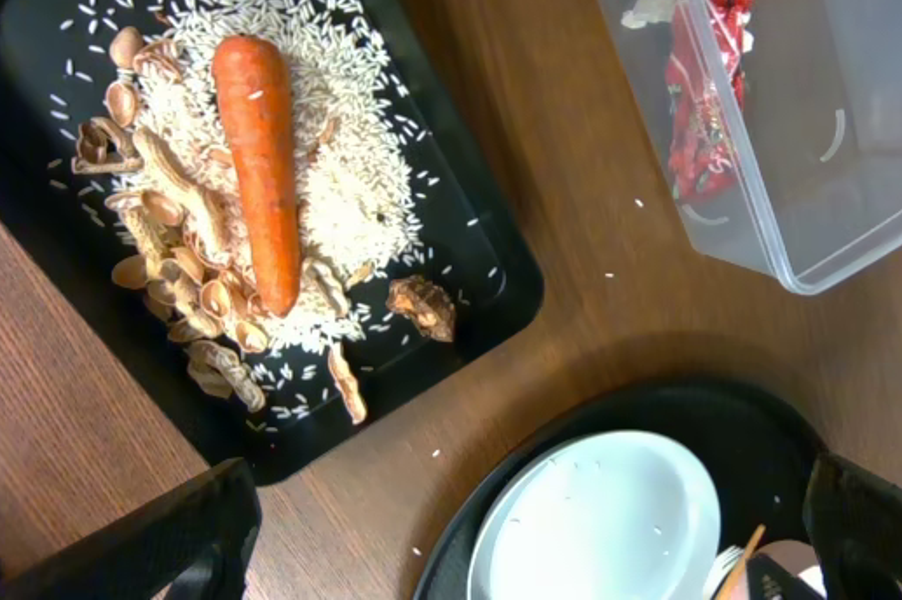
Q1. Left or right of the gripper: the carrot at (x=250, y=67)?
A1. left

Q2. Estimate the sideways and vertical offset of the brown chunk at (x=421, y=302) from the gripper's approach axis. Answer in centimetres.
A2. 6.2 centimetres left, then 7.0 centimetres down

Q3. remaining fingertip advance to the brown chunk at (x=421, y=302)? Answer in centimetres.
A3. 20.1 centimetres

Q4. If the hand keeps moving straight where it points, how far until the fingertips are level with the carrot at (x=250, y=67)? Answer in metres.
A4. 0.196 metres

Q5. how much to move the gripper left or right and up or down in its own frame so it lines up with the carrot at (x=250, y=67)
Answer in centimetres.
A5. 12.7 centimetres left, then 5.0 centimetres up

